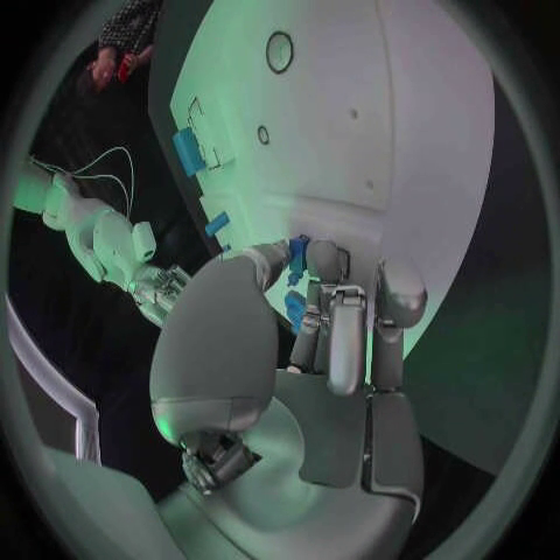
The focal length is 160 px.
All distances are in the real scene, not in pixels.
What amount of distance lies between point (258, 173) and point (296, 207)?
4.7 cm

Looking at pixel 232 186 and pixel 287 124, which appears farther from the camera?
pixel 232 186

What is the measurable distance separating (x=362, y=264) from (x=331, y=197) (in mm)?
45

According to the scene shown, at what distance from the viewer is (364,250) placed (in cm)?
10.1

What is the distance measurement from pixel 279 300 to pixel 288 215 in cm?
17.9

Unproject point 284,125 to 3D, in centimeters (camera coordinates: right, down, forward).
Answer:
(0.1, -8.3, 8.7)

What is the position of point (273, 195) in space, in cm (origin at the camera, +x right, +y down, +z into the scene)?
(-0.8, -6.4, 14.3)

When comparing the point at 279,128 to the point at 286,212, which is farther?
the point at 286,212

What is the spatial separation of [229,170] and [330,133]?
148 millimetres

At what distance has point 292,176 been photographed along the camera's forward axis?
109 millimetres

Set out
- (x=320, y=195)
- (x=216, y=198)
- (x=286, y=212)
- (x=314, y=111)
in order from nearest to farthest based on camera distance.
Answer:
(x=314, y=111) < (x=320, y=195) < (x=286, y=212) < (x=216, y=198)

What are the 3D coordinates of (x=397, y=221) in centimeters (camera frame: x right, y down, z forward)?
(6.7, -2.7, 7.5)

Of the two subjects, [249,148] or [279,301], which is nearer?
[249,148]

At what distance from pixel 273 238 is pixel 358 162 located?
0.125 meters

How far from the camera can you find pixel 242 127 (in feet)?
0.383

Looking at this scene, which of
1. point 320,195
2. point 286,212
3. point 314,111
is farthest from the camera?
point 286,212

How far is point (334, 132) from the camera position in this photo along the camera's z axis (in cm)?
6.9

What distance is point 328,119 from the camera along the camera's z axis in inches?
2.62

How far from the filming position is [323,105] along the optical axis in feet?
0.207

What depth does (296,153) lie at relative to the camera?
3.72 inches

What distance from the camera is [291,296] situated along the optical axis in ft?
0.741

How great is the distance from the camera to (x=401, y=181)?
0.061 m

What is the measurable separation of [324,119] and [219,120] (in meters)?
0.123
